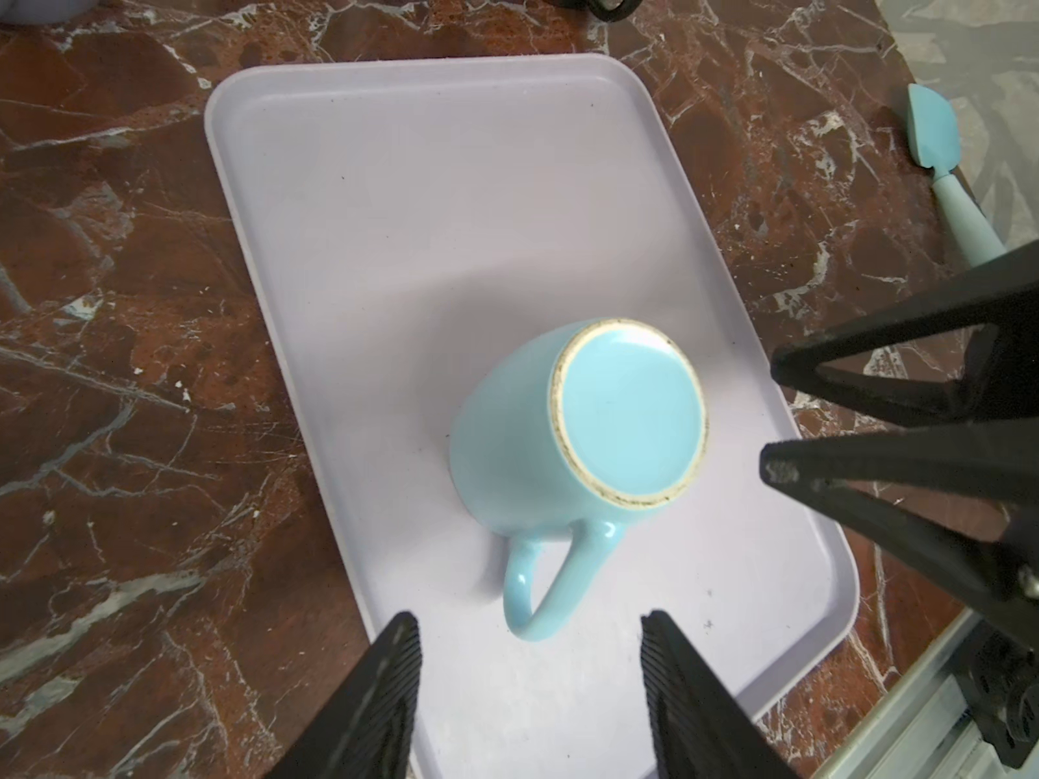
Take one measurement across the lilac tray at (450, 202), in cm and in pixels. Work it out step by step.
Actual size ≈ 34.0 cm
Edges: (417, 60), (640, 677)
Size in the image = √((640 − 417)² + (677 − 60)²) = 656 px
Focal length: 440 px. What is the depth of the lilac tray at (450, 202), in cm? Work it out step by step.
Depth = focal length × actual size / size in the image = 440 × 34.0 / 656 = 22.8 cm
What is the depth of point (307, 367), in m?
0.204
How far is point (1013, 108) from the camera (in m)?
0.477
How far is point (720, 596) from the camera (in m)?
0.251
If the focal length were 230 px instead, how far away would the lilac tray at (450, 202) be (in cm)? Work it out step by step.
Depth = focal length × actual size / size in the image = 230 × 34.0 / 656 = 11.9 cm
